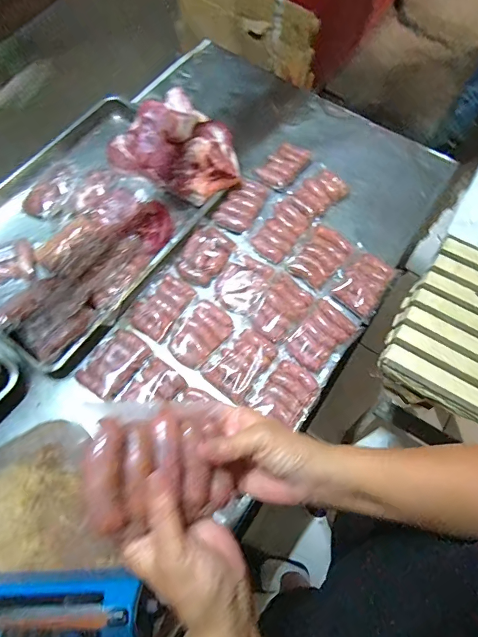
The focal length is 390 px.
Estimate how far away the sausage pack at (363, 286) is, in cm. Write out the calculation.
Edge pixels: (379, 259), (348, 309)
Actual span ≈ 12.1 cm
Span in the image = √((379 - 348)² + (309 - 259)²) = 59 px
Depth = focal length · actual span / span in the image = 390 · 12.1 / 59 = 80.0 cm
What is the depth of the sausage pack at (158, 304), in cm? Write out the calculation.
Edge pixels: (180, 279), (142, 333)
Actual span ≈ 13.1 cm
Span in the image = √((180 - 142)² + (333 - 279)²) = 66 px
Depth = focal length · actual span / span in the image = 390 · 13.1 / 66 = 77.4 cm
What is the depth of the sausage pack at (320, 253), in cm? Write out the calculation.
Edge pixels: (339, 233), (302, 280)
Actual span ≈ 12.4 cm
Span in the image = √((339 - 302)² + (280 - 233)²) = 60 px
Depth = focal length · actual span / span in the image = 390 · 12.4 / 60 = 80.6 cm
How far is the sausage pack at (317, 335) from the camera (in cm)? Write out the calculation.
Edge pixels: (341, 312), (298, 363)
Actual span ≈ 12.9 cm
Span in the image = √((341 - 298)² + (363 - 312)²) = 67 px
Depth = focal length · actual span / span in the image = 390 · 12.9 / 67 = 75.1 cm
